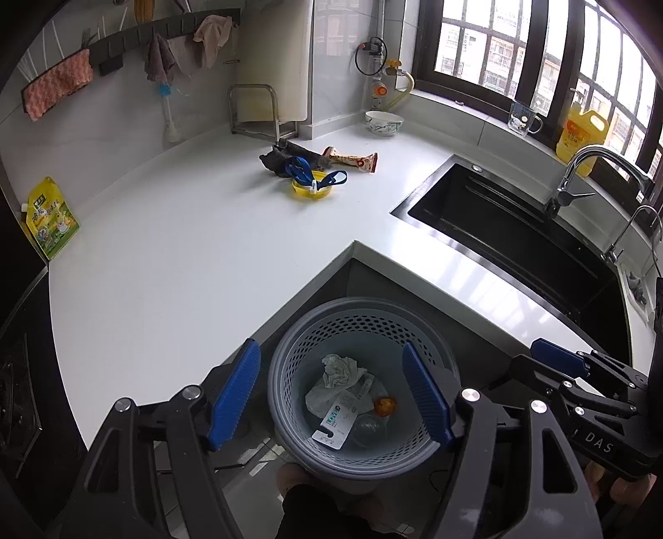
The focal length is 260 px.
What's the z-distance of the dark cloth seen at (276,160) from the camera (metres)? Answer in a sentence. The depth of the dark cloth seen at (276,160) is 0.434 metres.
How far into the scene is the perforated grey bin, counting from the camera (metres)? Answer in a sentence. From the viewpoint of this photo, the perforated grey bin is 0.338 metres away.
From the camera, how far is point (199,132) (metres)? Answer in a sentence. The z-distance from the camera to point (199,132) is 0.575 metres.
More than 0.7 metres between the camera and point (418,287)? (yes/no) No
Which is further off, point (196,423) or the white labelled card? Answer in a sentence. Of the pair point (196,423) and the white labelled card, the one farther out is the white labelled card.
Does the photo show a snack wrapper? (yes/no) Yes
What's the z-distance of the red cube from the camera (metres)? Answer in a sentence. No red cube in view, so I can't say.
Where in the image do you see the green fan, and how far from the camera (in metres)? This image doesn't seem to have a green fan in it.
